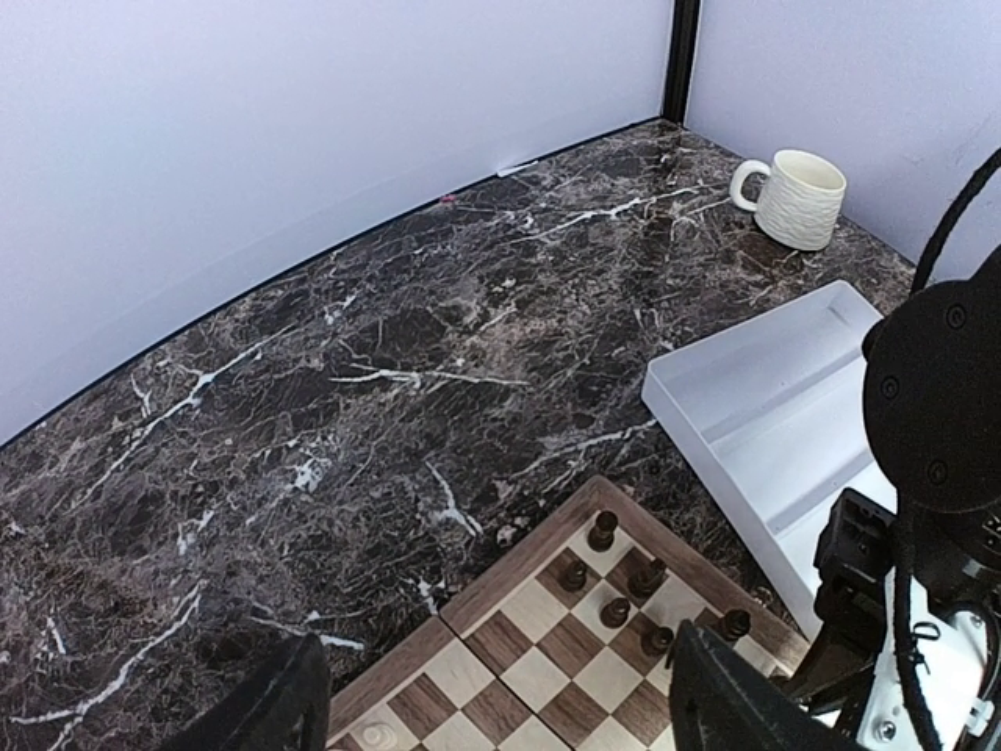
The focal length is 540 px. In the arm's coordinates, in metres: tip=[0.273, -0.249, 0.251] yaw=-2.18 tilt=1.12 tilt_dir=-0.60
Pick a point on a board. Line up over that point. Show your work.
Board: pixel (574, 681)
Going straight down, the gripper lands at: (507, 725)
Offset right in the picture ≈ 0.039 m
Offset up in the picture ≈ 0.025 m
Picture right, in the arm's axes = (cos(yaw), sin(yaw)) = (cos(-2.18), sin(-2.18)) = (-0.572, -0.820)
Picture up, in the arm's axes = (-sin(yaw), cos(yaw)) = (0.820, -0.572)
Move = offset right * picture right + offset up * picture up = 0.039 * (-0.572, -0.820) + 0.025 * (0.820, -0.572) = (-0.002, -0.046) m
New position = tip + move = (0.273, -0.249) + (-0.002, -0.046) = (0.271, -0.295) m
Distance to move = sqrt((-0.002)^2 + (-0.046)^2) = 0.046 m
Lined up to begin with (within 0.02 m)? 0.046 >= 0.02, so no
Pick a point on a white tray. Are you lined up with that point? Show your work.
White tray: pixel (759, 399)
Going straight down, the gripper lands at: (507, 725)
Offset right in the picture ≈ 0.216 m
Offset up in the picture ≈ 0.230 m
Picture right, in the arm's axes = (cos(yaw), sin(yaw)) = (cos(-2.18), sin(-2.18)) = (-0.572, -0.820)
Picture up, in the arm's axes = (-sin(yaw), cos(yaw)) = (0.820, -0.572)
Move = offset right * picture right + offset up * picture up = 0.216 * (-0.572, -0.820) + 0.230 * (0.820, -0.572) = (0.065, -0.309) m
New position = tip + move = (0.273, -0.249) + (0.065, -0.309) = (0.338, -0.558) m
Distance to move = sqrt(0.065^2 + (-0.309)^2) = 0.316 m
Lined up (within 0.02 m)? 0.316 >= 0.02, so no
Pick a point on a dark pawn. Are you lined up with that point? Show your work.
Dark pawn: pixel (602, 532)
Going straight down, the gripper lands at: (507, 725)
Offset right in the picture ≈ 0.061 m
Offset up in the picture ≈ 0.113 m
Picture right, in the arm's axes = (cos(yaw), sin(yaw)) = (cos(-2.18), sin(-2.18)) = (-0.572, -0.820)
Picture up, in the arm's axes = (-sin(yaw), cos(yaw)) = (0.820, -0.572)
Move = offset right * picture right + offset up * picture up = 0.061 * (-0.572, -0.820) + 0.113 * (0.820, -0.572) = (0.058, -0.115) m
New position = tip + move = (0.273, -0.249) + (0.058, -0.115) = (0.331, -0.364) m
Distance to move = sqrt(0.058^2 + (-0.115)^2) = 0.129 m
Lined up (within 0.02 m)? 0.129 >= 0.02, so no
